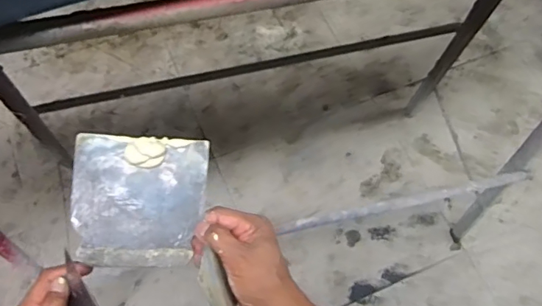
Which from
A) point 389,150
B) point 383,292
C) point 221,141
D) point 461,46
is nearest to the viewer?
point 461,46

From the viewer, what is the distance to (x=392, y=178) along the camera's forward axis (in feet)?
5.453

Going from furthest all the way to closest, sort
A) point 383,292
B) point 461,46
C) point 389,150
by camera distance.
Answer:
point 389,150
point 383,292
point 461,46

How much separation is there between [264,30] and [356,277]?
3.106 feet

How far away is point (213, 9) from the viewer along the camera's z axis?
20.87 inches

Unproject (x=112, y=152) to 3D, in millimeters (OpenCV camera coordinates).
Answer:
(-146, -1, 464)

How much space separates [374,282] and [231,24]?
104.8 cm

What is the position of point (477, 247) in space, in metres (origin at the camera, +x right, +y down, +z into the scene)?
(0.624, 0.285, 1.515)

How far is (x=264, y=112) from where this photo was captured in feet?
5.884

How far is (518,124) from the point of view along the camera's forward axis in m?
1.715

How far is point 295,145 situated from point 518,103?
30.93 inches

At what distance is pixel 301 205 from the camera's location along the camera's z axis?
1659mm

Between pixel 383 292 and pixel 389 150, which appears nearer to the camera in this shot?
pixel 383 292

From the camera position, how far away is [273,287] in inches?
17.16

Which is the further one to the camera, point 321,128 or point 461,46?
point 321,128

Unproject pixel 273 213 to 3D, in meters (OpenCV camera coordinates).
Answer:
(0.008, 0.194, 1.616)

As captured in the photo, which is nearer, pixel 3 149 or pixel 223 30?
pixel 3 149

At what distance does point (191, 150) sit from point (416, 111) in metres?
1.425

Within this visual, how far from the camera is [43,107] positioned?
1276 mm

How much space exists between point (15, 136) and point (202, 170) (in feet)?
4.684

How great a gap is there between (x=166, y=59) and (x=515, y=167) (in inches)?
48.27

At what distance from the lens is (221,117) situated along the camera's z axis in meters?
1.808

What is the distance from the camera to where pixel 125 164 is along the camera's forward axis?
0.465m
